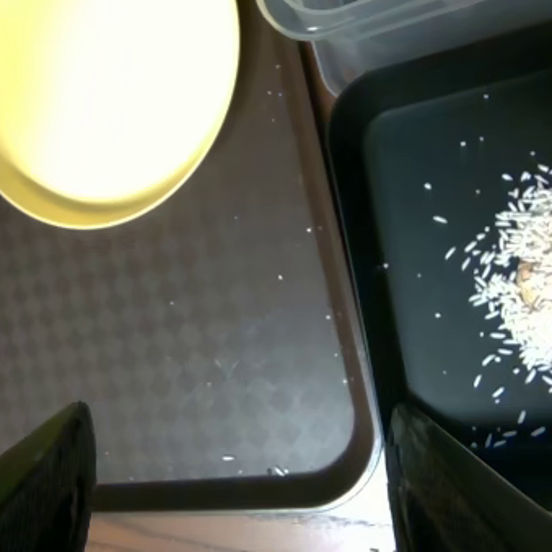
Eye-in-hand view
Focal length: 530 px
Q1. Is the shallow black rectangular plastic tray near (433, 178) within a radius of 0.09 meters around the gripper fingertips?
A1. Nope.

